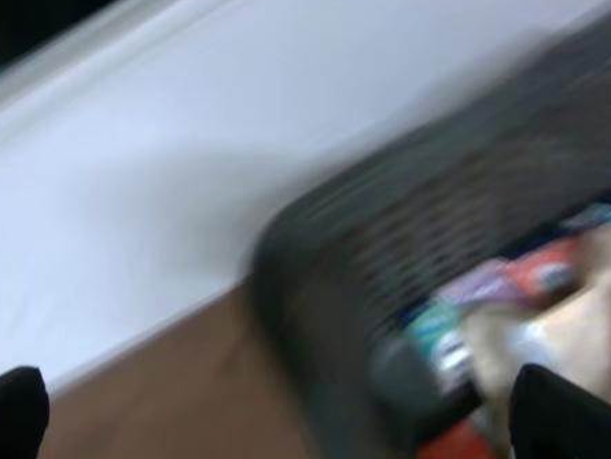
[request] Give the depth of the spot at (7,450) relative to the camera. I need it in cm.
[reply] ~7.9 cm.
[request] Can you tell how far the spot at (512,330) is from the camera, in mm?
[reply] ~393 mm.
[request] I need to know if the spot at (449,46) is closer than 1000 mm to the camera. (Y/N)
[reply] Y.
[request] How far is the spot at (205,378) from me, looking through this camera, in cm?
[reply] ~56.8 cm.
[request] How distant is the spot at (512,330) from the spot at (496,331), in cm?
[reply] ~1.6 cm.
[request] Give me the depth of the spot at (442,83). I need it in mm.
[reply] ~520 mm.
